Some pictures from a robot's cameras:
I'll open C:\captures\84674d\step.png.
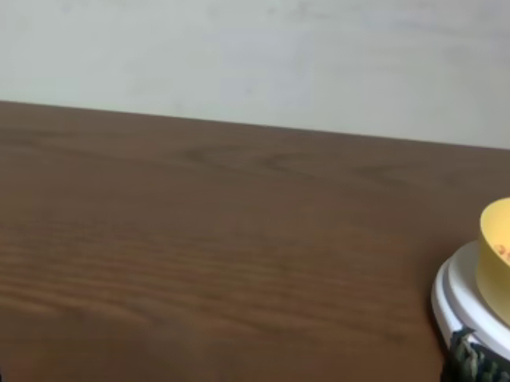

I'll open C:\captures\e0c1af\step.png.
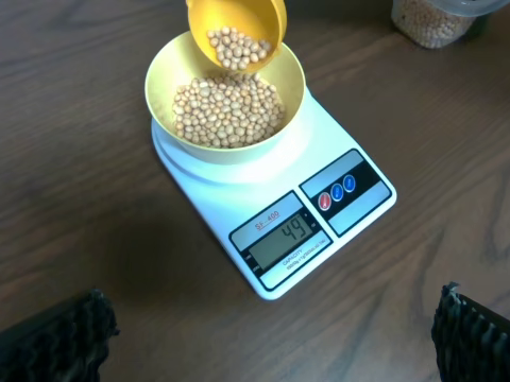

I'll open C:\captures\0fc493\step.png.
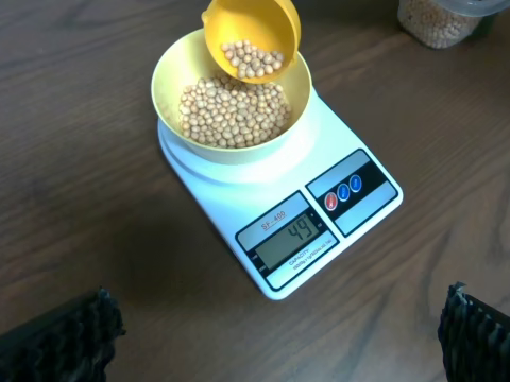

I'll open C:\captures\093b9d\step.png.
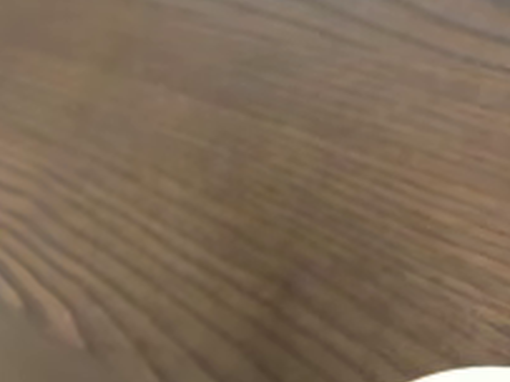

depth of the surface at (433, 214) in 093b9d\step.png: 0.328 metres.
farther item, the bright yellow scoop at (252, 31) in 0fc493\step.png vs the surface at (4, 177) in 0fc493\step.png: The surface at (4, 177) in 0fc493\step.png.
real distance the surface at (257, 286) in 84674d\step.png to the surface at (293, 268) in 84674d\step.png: 0.038 metres.
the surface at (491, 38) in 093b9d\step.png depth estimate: 0.353 metres.
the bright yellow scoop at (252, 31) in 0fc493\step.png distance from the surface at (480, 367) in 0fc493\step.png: 0.253 metres.
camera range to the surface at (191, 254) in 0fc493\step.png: 0.289 metres.
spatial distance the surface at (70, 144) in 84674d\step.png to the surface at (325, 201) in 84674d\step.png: 0.279 metres.
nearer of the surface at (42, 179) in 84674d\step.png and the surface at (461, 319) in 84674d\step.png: The surface at (461, 319) in 84674d\step.png.
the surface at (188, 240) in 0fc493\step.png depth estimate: 0.294 metres.
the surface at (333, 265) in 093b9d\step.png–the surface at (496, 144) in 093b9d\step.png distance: 0.085 metres.
